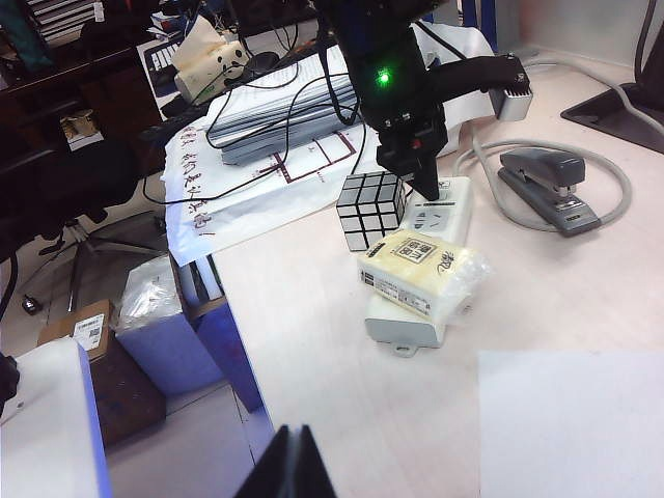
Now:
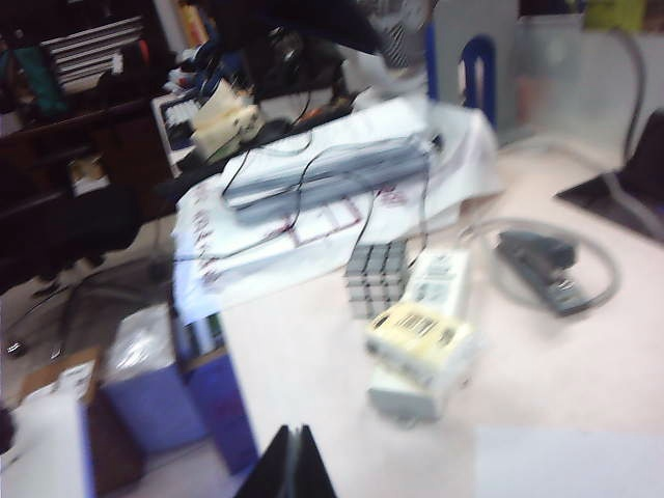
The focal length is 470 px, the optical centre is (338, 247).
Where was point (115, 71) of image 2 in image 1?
[97, 20]
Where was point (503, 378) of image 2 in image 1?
[506, 302]
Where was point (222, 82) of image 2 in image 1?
[201, 17]
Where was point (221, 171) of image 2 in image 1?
[206, 112]
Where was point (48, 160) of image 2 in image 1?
[38, 117]
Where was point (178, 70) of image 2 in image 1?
[160, 13]
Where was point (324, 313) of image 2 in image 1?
[320, 250]
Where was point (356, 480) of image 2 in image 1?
[356, 410]
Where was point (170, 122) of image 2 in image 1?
[155, 68]
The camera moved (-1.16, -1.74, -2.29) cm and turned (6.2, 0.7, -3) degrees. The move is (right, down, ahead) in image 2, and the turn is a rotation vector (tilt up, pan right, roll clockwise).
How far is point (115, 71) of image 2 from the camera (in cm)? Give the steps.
Same point in image 1: (97, 20)
Lens distortion: small
Corrected for the turn = (97, 20) rotated by (-6.2, -0.7, 3) degrees = (111, 67)
Disparity in x = 111 - 115 = -4 px, too small to triangulate
Depth by eye ~ 252.5 cm
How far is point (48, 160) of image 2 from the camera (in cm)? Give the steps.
Same point in image 1: (38, 117)
Lens distortion: small
Corrected for the turn = (38, 117) rotated by (-6.2, -0.7, 3) degrees = (43, 154)
Disparity in y = 154 - 160 = -6 px, too small to triangulate
Depth by eye ~ 223.4 cm
